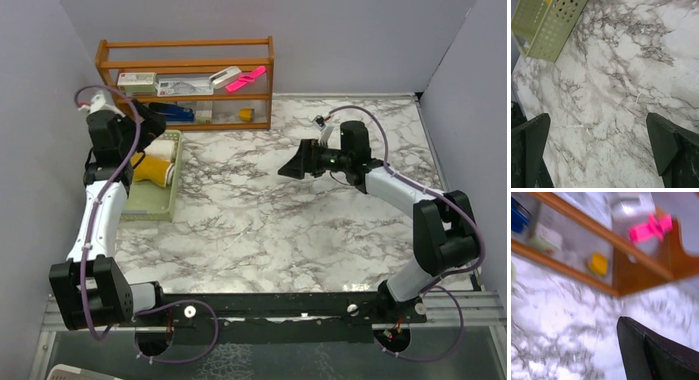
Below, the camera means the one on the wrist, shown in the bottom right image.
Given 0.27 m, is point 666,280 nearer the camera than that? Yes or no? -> no
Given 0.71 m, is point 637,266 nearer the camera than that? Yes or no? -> yes
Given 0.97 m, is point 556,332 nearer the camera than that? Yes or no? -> yes
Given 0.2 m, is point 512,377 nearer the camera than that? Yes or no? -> no
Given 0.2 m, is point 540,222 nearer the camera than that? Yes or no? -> no
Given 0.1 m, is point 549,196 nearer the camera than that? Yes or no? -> no
